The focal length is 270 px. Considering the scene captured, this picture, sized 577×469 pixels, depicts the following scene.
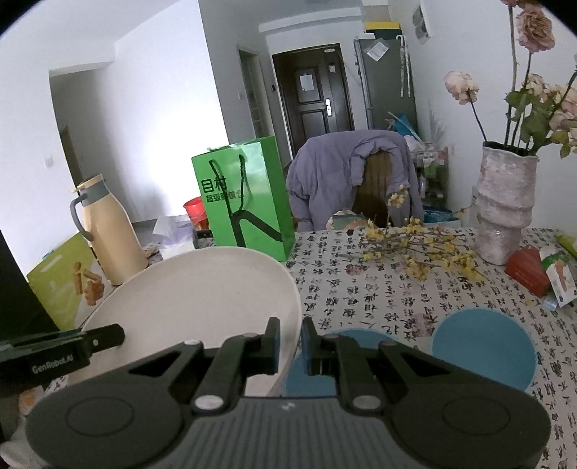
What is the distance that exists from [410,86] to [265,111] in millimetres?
2332

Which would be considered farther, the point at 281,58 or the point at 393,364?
the point at 281,58

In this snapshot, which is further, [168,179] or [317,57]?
[317,57]

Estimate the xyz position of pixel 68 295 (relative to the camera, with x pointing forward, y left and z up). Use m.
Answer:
(0.524, 0.580, -0.092)

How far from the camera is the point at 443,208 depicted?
1.840 meters

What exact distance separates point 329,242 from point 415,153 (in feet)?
5.294

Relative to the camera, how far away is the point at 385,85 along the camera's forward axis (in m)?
2.381

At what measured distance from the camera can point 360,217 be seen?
3.396 ft

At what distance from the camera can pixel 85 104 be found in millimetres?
2615

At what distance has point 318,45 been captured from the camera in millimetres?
3547

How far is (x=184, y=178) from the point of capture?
120.96 inches

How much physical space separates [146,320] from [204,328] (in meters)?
0.058

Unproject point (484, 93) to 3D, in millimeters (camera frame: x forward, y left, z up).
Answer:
(889, -999, 853)

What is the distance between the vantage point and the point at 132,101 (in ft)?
8.378

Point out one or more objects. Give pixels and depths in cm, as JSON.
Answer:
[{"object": "calligraphy-print table", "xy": [379, 307], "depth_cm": 45.4}, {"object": "blue plate", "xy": [483, 346], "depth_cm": 29.4}]

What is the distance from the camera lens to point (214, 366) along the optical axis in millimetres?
72

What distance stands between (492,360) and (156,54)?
12.042 feet

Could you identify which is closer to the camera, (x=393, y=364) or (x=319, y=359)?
(x=393, y=364)
